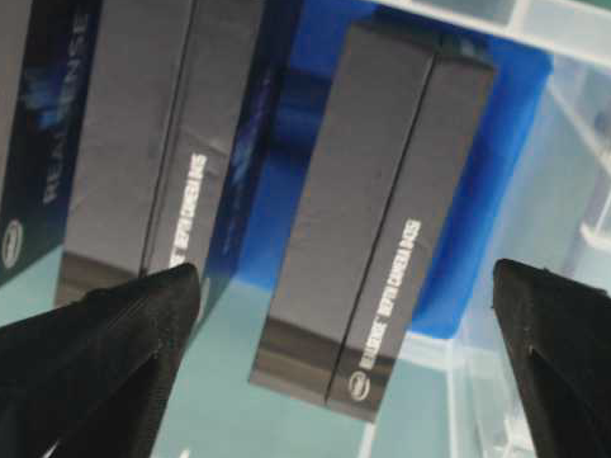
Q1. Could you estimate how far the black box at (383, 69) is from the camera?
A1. 0.277 metres

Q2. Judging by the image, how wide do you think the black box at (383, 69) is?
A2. 0.030 metres

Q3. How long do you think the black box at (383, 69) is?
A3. 0.142 metres

